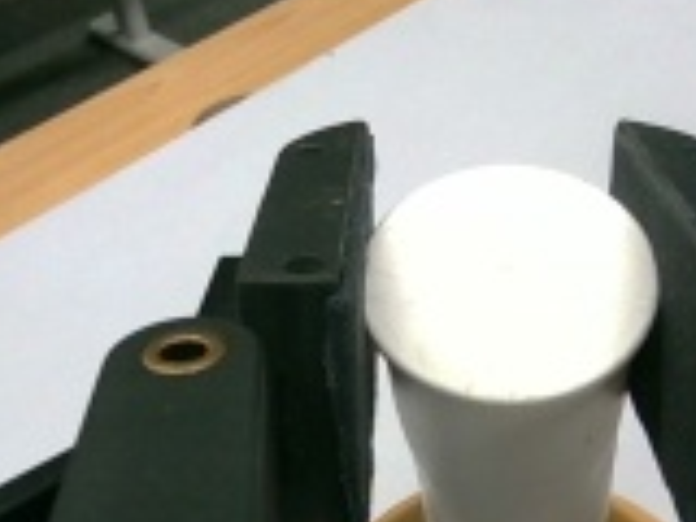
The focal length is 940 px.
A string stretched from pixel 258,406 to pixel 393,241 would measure 4 cm.
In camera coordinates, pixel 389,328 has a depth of 10 cm.
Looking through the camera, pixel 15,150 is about 46 cm away.
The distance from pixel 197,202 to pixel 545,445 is 30 cm.
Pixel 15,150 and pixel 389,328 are 40 cm apart.
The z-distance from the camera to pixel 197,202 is 38 cm.
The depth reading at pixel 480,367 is 9 cm.
